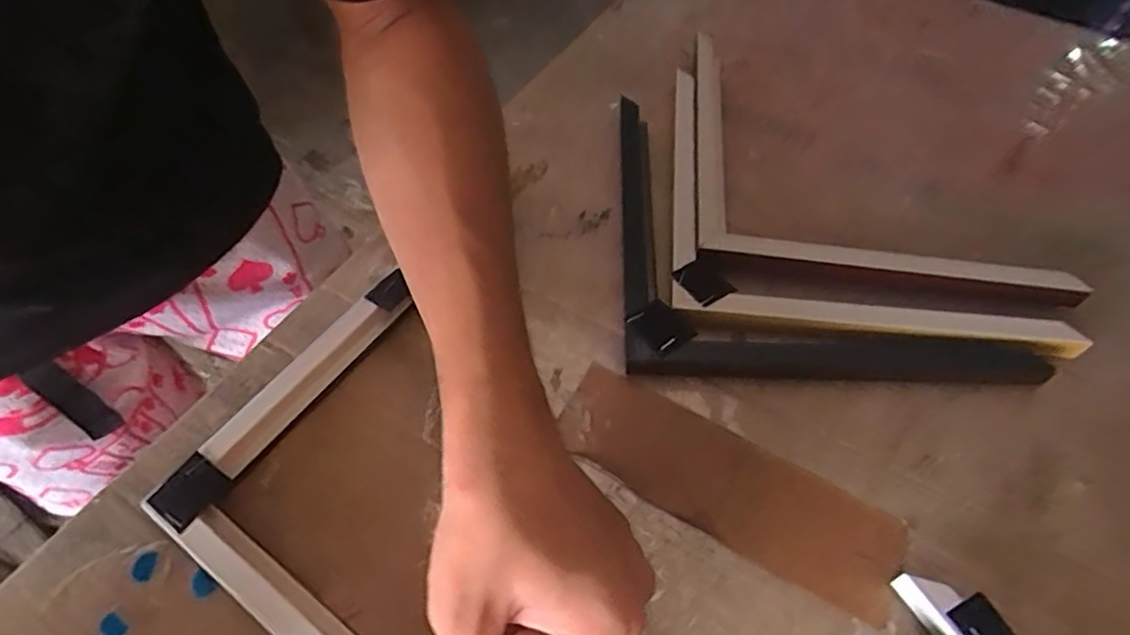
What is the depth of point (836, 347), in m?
0.356
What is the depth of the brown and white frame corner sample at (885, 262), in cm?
38.7
